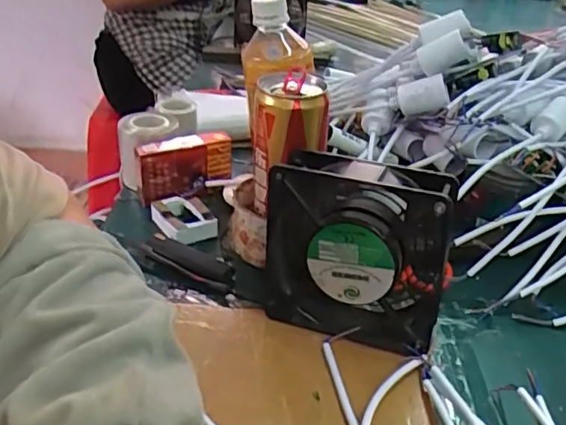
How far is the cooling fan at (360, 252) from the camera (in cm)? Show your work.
Edges: (363, 159), (363, 343)
Physical size ≈ 12.5 cm
Apparent size = 343 − 159 = 184 px
Focal length ≈ 580 px
Depth = focal length × physical size / apparent size = 580 × 12.5 / 184 = 39.4 cm
